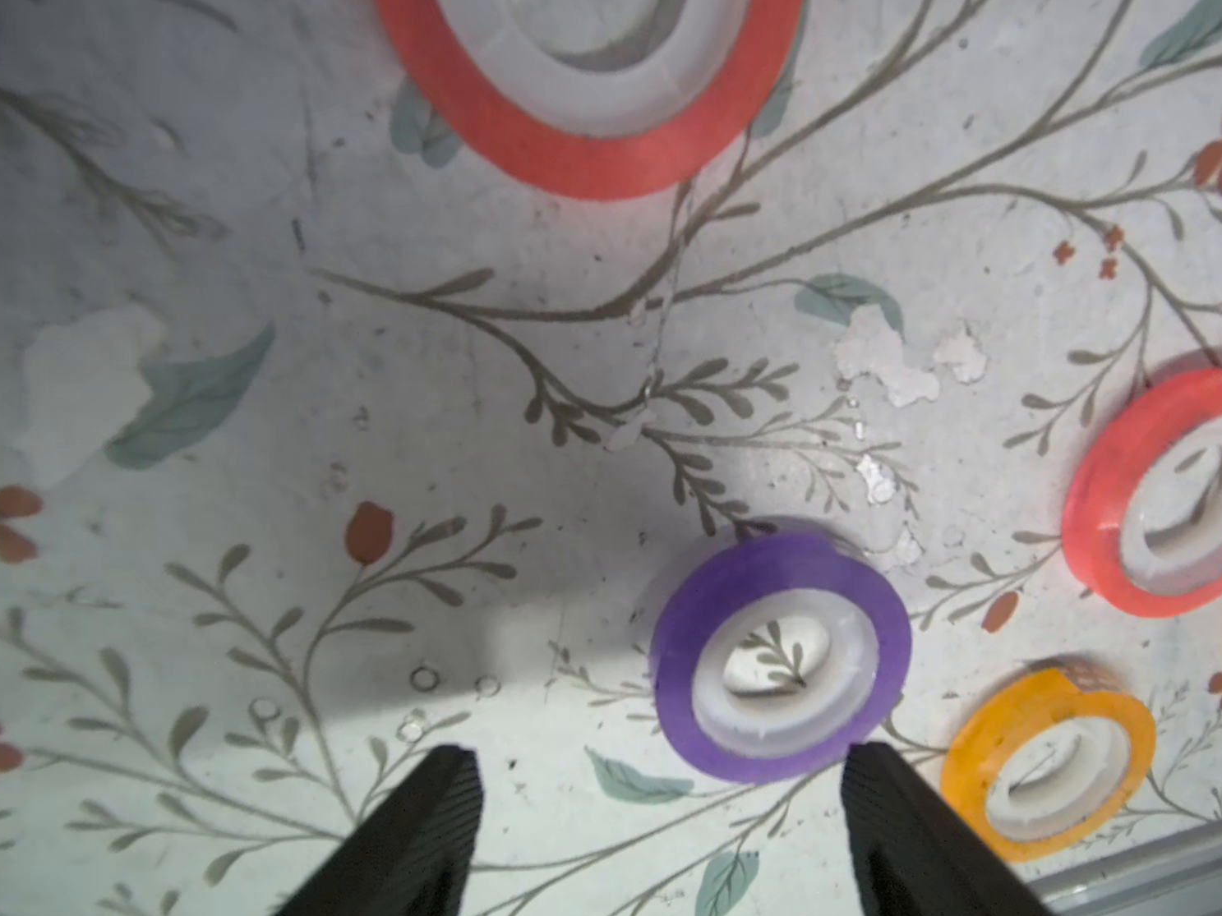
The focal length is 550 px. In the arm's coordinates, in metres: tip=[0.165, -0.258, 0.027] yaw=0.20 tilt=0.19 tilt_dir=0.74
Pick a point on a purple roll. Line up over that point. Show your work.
Purple roll: pixel (781, 655)
Where the gripper would land: (661, 690)
Offset right in the image ≈ 0.025 m
Offset up in the image ≈ 0.003 m
Image right, in the arm's axes = (cos(yaw), sin(yaw)) = (cos(0.20), sin(0.20)) = (0.980, 0.199)
Image up, in the arm's axes = (-sin(yaw), cos(yaw)) = (-0.199, 0.980)
Move = offset right · image right + offset up · image up = 0.025 · (0.980, 0.199) + 0.003 · (-0.199, 0.980) = (0.024, 0.008) m
Target = tip + move = (0.165, -0.258) + (0.024, 0.008) = (0.189, -0.250) m
Length of the move = √(0.024² + 0.008²) = 0.025 m
Lined up before moving (within 0.02 m)? 0.025 ≥ 0.02, so no
